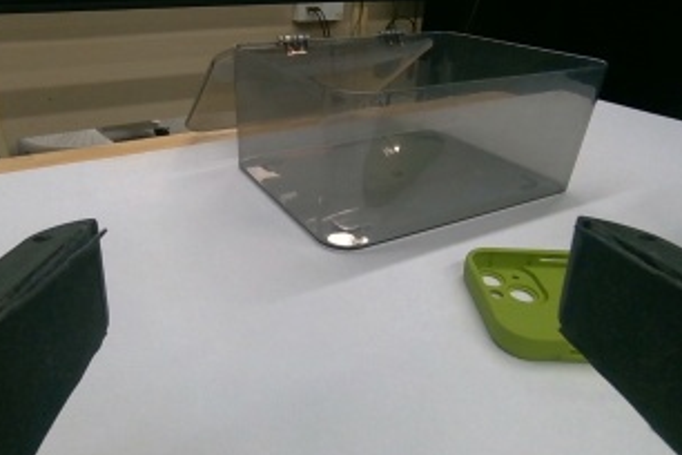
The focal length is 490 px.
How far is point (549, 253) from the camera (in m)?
0.276
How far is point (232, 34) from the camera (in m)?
1.488
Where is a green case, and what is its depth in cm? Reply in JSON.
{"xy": [513, 275], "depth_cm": 27.4}
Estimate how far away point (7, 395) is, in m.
0.062
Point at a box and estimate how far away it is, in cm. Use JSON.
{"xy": [411, 132], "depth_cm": 27.6}
